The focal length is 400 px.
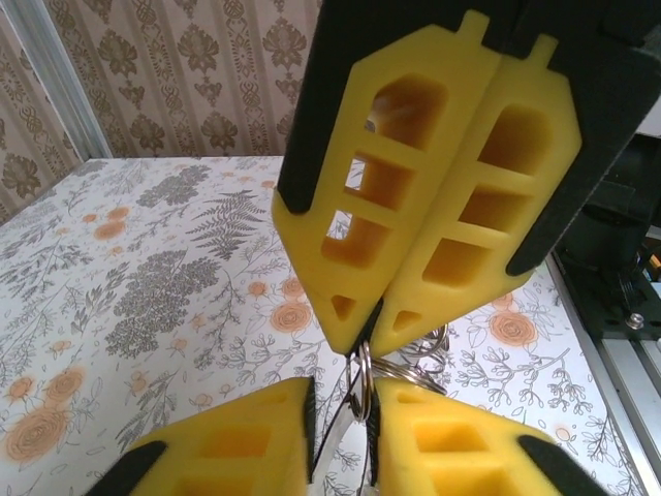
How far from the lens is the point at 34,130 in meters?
0.66

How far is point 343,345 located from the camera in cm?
8.2

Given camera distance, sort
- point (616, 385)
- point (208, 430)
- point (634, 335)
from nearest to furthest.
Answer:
point (208, 430)
point (616, 385)
point (634, 335)

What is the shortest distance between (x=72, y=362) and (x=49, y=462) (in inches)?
3.67

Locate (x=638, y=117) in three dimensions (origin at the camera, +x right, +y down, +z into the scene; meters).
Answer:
(0.048, -0.020, 0.062)

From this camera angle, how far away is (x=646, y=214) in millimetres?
316

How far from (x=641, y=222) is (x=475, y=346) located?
174 mm

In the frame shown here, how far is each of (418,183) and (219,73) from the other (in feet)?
2.24

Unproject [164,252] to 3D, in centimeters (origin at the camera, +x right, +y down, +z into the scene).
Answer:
(-20.4, 0.5, 48.3)

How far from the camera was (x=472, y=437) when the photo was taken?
2.62 inches

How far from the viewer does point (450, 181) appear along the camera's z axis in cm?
6.6

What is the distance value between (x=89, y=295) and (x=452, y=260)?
0.46 metres

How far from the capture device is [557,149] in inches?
2.52

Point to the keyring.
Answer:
(360, 374)

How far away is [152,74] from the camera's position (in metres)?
0.67

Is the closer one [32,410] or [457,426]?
[457,426]

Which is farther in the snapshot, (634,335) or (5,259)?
(5,259)

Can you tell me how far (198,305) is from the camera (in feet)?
1.34
